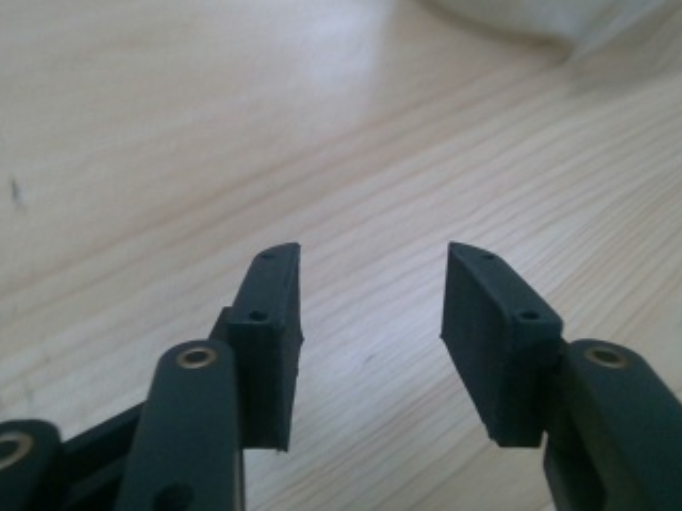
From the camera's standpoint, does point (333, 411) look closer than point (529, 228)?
Yes

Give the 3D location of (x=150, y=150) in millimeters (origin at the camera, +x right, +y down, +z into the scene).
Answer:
(-78, -43, 185)

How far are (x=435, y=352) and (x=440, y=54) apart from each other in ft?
0.485

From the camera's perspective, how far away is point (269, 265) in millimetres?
93

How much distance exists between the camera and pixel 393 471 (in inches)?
5.34

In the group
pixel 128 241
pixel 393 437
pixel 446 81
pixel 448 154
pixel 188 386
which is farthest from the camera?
pixel 446 81

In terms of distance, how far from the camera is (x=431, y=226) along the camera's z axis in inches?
6.99

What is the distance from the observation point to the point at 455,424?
0.143 meters

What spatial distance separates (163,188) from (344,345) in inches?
3.66

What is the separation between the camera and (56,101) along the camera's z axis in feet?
0.641

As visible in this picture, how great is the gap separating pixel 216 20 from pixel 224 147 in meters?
0.086

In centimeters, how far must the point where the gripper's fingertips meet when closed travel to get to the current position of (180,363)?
5.4

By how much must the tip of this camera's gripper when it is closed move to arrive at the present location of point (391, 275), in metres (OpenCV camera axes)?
(0.011, 0.001, 0.054)

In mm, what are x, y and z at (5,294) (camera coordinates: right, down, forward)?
(-114, 13, 152)

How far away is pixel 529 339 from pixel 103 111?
19.4cm

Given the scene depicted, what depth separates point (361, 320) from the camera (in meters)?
0.158

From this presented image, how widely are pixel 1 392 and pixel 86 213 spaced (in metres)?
0.067

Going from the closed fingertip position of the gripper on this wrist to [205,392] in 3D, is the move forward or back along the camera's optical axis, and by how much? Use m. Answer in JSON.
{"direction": "back", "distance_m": 0.050}

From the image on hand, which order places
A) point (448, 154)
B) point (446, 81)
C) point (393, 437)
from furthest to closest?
point (446, 81)
point (448, 154)
point (393, 437)

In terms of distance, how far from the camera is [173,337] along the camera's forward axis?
0.150 m

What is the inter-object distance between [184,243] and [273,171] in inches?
1.81

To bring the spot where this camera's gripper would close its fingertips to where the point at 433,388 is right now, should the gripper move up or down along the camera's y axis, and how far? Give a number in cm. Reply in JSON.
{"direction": "down", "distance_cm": 3.6}

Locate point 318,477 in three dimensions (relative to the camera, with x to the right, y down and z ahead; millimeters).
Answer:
(-7, 65, 133)

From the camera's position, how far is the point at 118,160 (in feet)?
0.595

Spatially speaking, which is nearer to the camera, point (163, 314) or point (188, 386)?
point (188, 386)

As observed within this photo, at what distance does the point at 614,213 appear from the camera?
0.610 feet

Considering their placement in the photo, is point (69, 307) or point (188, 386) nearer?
point (188, 386)
